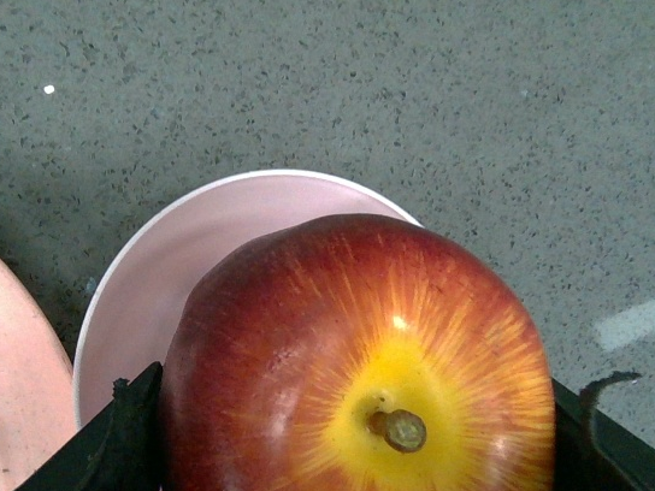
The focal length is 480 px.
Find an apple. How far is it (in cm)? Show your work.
Position in the image: (355, 413)
Opposite edges: (160, 394), (552, 394)
Apparent span = 552 - 160 = 392 px
Physical span ≈ 6.5 cm
Depth = focal length × physical span / apparent span = 480 × 6.5 / 392 = 8.0 cm
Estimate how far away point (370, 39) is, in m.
0.219
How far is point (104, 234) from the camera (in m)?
0.167
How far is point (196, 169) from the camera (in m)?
0.182
